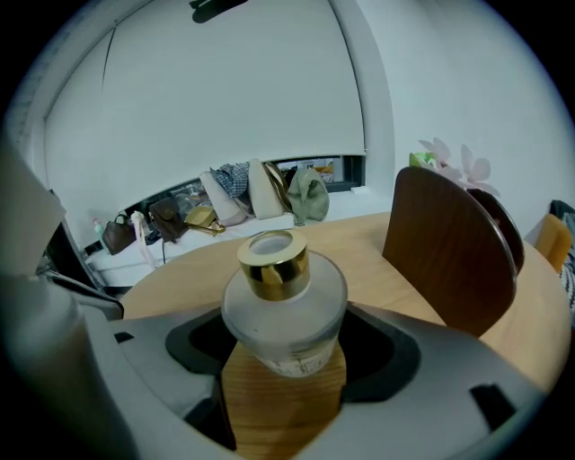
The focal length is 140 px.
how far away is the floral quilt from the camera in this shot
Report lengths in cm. I can't tell, because I don't see any floral quilt.
Straight-line distance, the small container located at x=283, y=310 to pixel x=356, y=222? Report lengths in cm. approx. 27.5 cm
